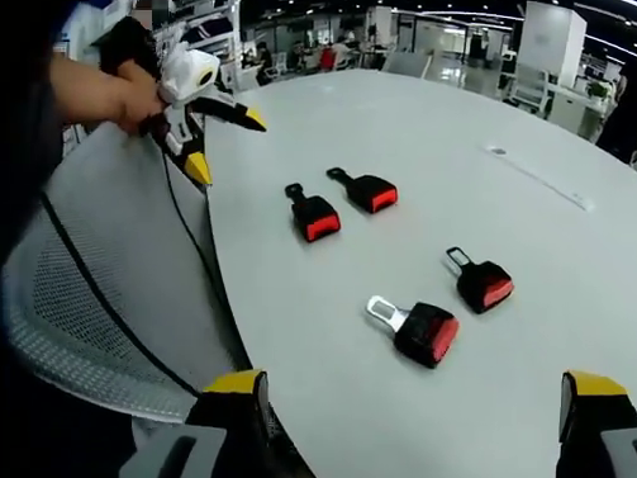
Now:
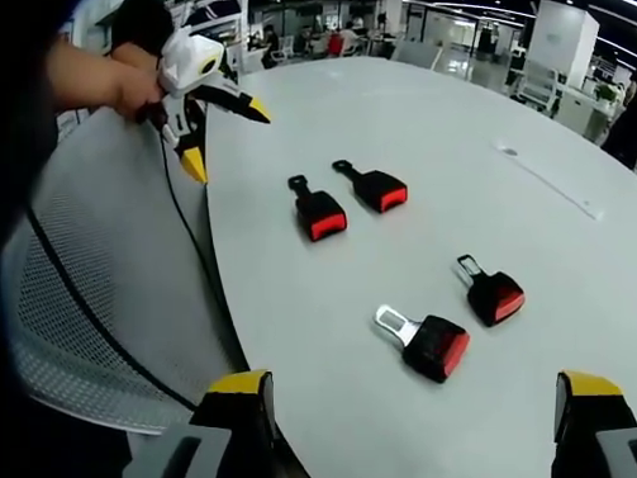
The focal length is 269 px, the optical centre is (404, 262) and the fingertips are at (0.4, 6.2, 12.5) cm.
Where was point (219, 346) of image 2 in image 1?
[222, 343]
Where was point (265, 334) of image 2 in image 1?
[264, 330]
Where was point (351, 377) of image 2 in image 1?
[345, 365]
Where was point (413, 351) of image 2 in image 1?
[403, 337]
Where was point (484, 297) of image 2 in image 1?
[473, 285]
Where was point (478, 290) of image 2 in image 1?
[466, 279]
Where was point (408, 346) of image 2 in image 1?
[398, 333]
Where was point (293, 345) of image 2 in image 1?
[290, 339]
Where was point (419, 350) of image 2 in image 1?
[409, 336]
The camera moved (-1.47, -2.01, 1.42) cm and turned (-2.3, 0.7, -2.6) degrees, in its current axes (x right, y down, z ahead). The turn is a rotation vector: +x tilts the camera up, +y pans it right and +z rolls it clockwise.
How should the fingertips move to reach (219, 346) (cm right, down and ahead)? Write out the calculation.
Match in image 1: (222, 343)
Lens distortion: too large to triangulate
Estimated depth: about 22.2 cm
Right of the camera: about -19.3 cm
Down from the camera: about 8.8 cm
Offset = (right, down, depth) - fingertips = (-19.3, 8.8, 22.2) - (0.4, 6.2, 12.5) = (-19.7, 2.6, 9.7) cm
Is that point where the fingertips would close? no
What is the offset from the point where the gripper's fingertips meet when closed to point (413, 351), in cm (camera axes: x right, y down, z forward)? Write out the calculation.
Match in image 1: (403, 337)
Lens distortion: small
Without the rotation = (403, 337) rotated by (2.3, -0.7, 2.6) degrees = (397, 325)
Parallax in y = 325 - 351 = -26 px
Pixels from centre = 325 - 262 = 63 px
Depth = (focal length * move down - pixels from centre * move ahead) / parallax = (269 * (-2.01) - 63 * 1.42) / (-26) = (-540.69 - 89.46) / (-26) = -630.15 / (-26) = 24.2 cm
Right of the camera: about 0.9 cm
Down from the camera: about 8.3 cm
Offset = (right, down, depth) - fingertips = (0.9, 8.3, 24.2) - (0.4, 6.2, 12.5) = (0.5, 2.1, 11.7) cm
Is that point where the fingertips would close? no
